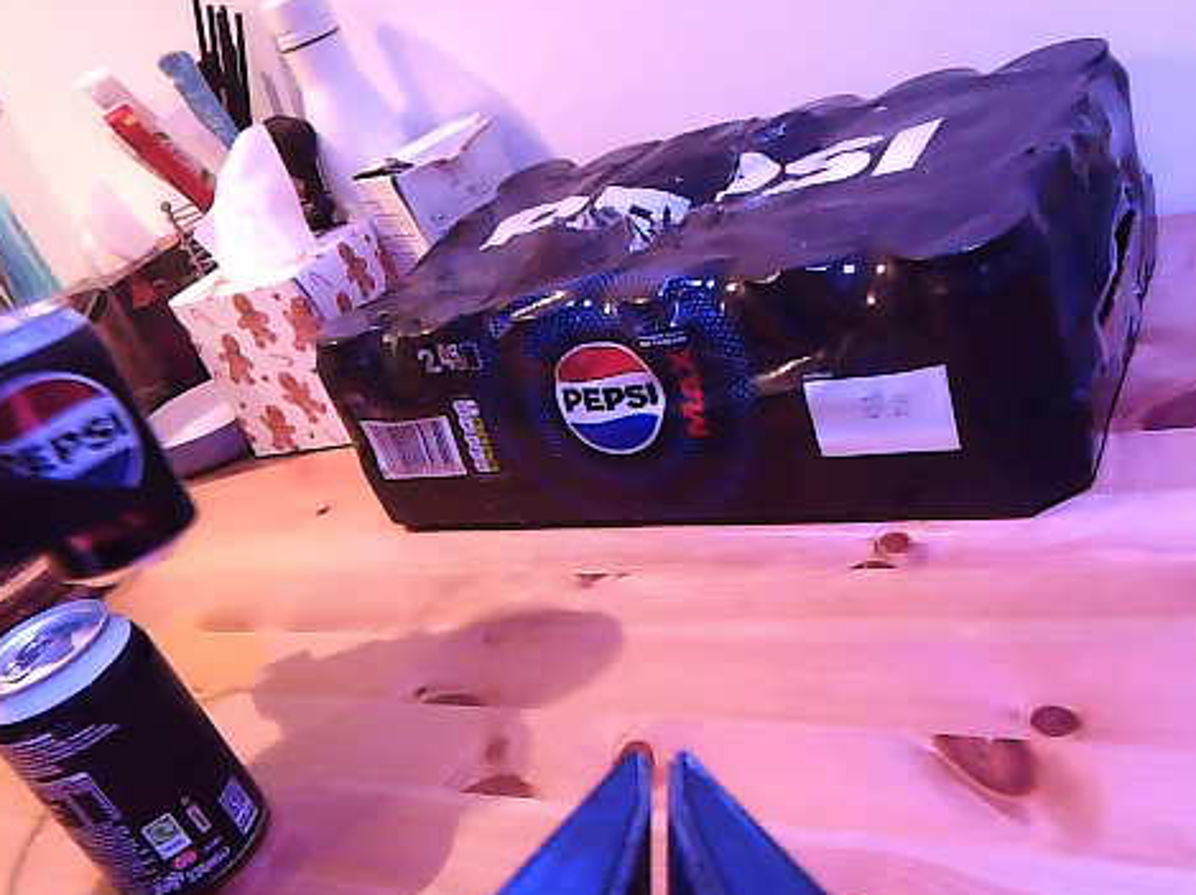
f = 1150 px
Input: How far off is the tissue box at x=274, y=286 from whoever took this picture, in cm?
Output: About 73.8 cm
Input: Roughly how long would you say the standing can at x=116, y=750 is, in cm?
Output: About 12.8 cm
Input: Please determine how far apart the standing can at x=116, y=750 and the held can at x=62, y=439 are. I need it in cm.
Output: About 13.5 cm
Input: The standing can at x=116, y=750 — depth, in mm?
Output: About 424 mm
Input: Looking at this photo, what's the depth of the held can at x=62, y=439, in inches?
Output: About 18.6 in
